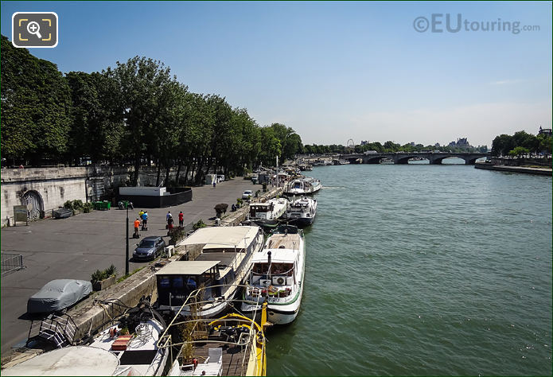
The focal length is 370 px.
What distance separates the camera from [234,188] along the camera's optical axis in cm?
6259

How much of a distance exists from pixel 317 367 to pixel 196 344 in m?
4.76

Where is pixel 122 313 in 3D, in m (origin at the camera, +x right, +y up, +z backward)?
(-6.32, -5.13, -15.16)

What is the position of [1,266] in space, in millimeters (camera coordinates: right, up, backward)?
(-14245, -4026, -19203)

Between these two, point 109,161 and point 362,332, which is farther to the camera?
point 109,161

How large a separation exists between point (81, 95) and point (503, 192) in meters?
64.7

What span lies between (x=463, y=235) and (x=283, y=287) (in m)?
22.5

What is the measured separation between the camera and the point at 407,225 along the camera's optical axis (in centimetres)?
3784

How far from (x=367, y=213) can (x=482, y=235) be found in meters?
14.1

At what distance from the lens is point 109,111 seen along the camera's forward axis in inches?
1651

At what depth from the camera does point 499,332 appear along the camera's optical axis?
54.4ft

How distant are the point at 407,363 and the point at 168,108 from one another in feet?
126

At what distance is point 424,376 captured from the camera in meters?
13.6

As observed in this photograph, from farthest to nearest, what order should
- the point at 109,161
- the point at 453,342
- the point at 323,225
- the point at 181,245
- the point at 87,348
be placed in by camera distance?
1. the point at 109,161
2. the point at 323,225
3. the point at 181,245
4. the point at 453,342
5. the point at 87,348

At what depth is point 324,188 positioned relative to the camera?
75625 millimetres

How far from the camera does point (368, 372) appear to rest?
13812 mm

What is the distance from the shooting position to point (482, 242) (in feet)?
101

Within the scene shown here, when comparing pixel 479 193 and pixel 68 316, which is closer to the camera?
pixel 68 316

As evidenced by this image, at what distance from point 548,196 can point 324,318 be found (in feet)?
179

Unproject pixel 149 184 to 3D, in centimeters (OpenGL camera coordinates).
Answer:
(-1849, 52, -5409)

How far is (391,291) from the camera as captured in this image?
2102cm

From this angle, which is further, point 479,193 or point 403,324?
point 479,193

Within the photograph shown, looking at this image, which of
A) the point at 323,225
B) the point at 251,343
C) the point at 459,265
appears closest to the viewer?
the point at 251,343
